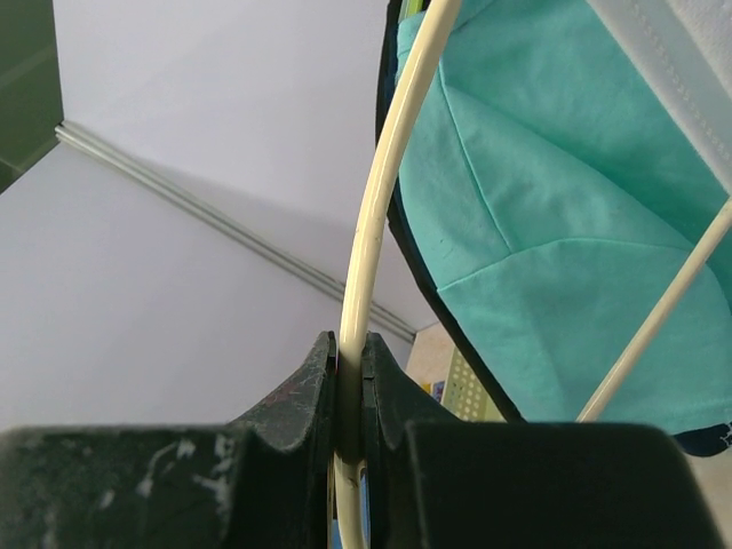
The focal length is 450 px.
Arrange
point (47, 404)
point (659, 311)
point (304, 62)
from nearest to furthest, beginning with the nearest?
point (659, 311), point (304, 62), point (47, 404)

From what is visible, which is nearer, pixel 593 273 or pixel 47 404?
pixel 593 273

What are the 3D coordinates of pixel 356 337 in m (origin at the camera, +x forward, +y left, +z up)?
(0.123, 0.003, -0.016)

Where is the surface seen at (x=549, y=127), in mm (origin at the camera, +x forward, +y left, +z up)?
(233, -96, 79)

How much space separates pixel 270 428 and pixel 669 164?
0.253 m

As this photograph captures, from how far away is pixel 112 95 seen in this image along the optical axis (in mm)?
863

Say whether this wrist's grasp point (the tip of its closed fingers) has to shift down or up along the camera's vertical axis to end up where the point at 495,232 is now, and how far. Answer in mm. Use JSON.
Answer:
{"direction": "up", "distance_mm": 44}

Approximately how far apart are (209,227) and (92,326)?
1.075 feet

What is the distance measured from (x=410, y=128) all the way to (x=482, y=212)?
13.1cm

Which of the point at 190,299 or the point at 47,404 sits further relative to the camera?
the point at 190,299

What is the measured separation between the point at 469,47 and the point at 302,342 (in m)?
0.895

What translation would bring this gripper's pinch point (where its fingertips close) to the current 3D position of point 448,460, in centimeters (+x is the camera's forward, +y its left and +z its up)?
(-11.4, -1.0, 0.6)

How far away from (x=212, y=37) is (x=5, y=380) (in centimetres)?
69.4

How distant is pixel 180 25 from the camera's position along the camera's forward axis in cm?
69.8

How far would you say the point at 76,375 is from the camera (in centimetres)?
83.3

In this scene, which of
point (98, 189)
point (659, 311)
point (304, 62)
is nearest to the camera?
point (659, 311)

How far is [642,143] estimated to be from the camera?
0.754 ft

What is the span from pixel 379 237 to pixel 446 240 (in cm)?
13.0

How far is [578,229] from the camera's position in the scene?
0.783ft

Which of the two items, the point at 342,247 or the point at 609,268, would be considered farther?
the point at 342,247

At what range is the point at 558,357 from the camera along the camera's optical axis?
0.822 ft

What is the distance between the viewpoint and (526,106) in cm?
23.4

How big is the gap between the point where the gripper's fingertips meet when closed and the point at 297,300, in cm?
95.2

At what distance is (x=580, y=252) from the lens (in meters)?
0.241

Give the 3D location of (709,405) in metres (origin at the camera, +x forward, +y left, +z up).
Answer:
(0.251, -0.195, -0.072)

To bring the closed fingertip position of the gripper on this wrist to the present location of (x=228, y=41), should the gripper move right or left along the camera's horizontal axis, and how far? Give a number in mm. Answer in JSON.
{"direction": "left", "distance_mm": 212}

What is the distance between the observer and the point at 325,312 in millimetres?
1108
